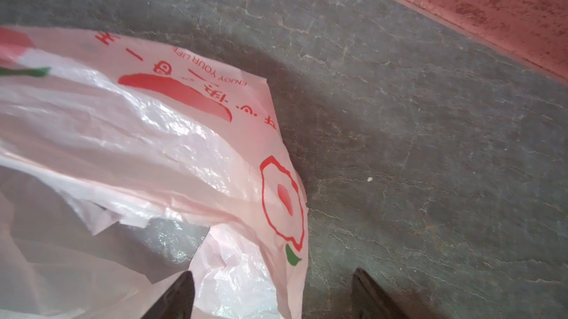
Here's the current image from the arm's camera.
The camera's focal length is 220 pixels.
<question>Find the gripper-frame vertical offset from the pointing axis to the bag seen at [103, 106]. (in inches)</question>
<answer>up 2.5</answer>
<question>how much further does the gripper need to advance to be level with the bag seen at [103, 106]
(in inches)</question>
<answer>1.5</answer>
